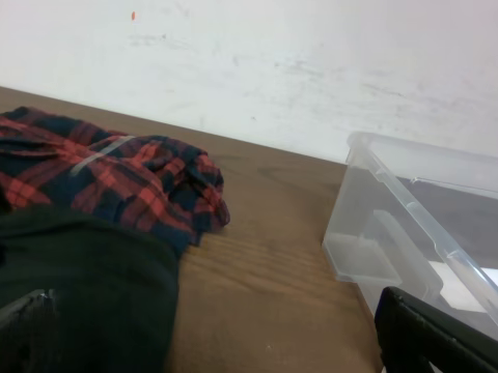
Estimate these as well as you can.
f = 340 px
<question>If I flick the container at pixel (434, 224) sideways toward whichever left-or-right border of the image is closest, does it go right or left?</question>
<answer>right</answer>
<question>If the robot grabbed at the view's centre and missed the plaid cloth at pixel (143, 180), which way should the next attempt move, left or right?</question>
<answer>left</answer>
